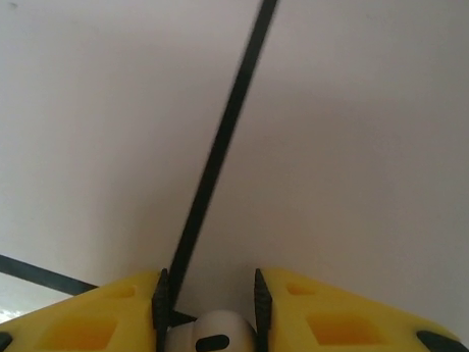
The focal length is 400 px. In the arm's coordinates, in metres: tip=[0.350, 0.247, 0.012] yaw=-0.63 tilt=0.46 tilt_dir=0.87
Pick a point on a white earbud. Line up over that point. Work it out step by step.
White earbud: pixel (210, 350)
Where the gripper would land: (211, 289)
Offset right in the image ≈ 0.000 m
Offset up in the image ≈ -0.010 m
Image right, in the arm's axes = (cos(yaw), sin(yaw)) = (cos(-0.63), sin(-0.63)) = (0.808, -0.589)
Image up, in the arm's axes = (-sin(yaw), cos(yaw)) = (0.589, 0.808)
Move = offset right × image right + offset up × image up = 0.000 × (0.808, -0.589) + (-0.010) × (0.589, 0.808) = (-0.006, -0.008) m
Goal = tip + move = (0.350, 0.247) + (-0.006, -0.008) = (0.344, 0.239) m
Distance to move = √((-0.006)² + (-0.008)²) = 0.010 m
Already lined up (within 0.02 m)? 0.010 < 0.02, so yes
